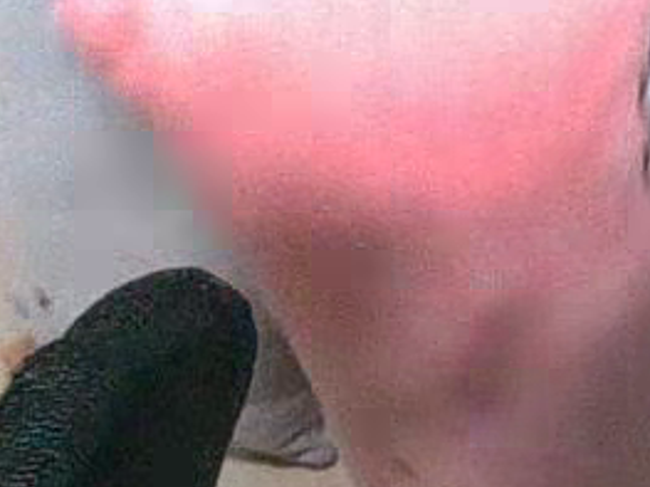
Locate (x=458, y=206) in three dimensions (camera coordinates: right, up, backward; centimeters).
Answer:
(4.9, 1.4, -36.9)

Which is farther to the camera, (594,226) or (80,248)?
(80,248)

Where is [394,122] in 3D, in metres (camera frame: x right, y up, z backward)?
(0.025, 0.043, -0.355)

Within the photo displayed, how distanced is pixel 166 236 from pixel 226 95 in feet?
0.67

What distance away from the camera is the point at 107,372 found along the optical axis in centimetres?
8.0

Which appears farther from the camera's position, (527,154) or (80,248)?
(80,248)

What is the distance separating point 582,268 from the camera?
0.38 meters

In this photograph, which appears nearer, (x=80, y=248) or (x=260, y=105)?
(x=260, y=105)

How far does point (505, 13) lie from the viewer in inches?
13.36

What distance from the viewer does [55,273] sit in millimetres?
614

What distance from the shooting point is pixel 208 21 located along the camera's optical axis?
14.01 inches

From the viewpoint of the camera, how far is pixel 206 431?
0.312 feet

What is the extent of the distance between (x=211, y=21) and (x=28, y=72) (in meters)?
0.23

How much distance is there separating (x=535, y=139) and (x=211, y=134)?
0.12 metres

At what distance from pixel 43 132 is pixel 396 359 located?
0.834 feet

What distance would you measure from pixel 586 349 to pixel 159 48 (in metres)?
0.20

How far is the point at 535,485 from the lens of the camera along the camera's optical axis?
1.514 feet

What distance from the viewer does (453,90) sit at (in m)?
0.35

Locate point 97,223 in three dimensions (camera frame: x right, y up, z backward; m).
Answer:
(-0.121, 0.011, -0.571)

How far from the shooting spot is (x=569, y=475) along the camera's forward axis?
45.6cm

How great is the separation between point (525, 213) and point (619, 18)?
79 mm
